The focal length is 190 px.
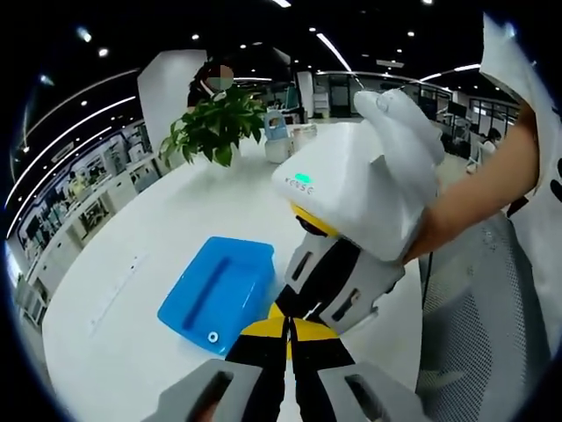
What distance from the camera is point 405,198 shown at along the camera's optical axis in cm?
6.6

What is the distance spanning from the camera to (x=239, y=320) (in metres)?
0.192

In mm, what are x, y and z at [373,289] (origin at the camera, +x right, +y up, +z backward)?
(51, -39, -102)

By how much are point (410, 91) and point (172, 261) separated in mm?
6191

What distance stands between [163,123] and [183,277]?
313.2 cm

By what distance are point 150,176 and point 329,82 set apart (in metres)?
5.117

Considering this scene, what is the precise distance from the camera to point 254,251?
284 millimetres

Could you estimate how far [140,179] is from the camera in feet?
8.577

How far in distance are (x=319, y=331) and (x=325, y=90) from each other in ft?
19.047

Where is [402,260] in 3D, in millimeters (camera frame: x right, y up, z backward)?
(71, -22, -102)

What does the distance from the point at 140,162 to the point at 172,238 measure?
2648mm

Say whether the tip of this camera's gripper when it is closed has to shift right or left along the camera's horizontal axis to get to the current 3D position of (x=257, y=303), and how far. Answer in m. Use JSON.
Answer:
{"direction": "left", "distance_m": 0.049}

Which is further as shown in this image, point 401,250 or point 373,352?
point 373,352

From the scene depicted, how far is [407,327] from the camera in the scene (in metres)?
0.187

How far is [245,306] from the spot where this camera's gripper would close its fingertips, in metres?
0.115

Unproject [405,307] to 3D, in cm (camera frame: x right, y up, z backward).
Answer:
(16.5, -11.6, -21.2)

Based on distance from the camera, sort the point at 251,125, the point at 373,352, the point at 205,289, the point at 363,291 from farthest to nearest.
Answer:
1. the point at 251,125
2. the point at 205,289
3. the point at 373,352
4. the point at 363,291

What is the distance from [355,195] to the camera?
2.47 inches

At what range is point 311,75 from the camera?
3918 millimetres

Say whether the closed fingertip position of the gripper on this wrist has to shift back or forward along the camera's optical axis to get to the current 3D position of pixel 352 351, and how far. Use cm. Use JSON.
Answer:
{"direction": "forward", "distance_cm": 6.6}

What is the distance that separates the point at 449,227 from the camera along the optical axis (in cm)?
9.1

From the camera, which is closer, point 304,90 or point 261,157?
point 261,157

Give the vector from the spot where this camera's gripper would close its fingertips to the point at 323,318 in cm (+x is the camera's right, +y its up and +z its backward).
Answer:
(2.0, -0.8, -0.6)

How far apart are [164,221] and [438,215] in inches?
24.23

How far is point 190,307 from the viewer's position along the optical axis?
0.239m

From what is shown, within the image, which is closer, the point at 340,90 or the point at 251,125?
the point at 251,125

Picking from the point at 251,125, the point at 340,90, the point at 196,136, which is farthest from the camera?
the point at 340,90
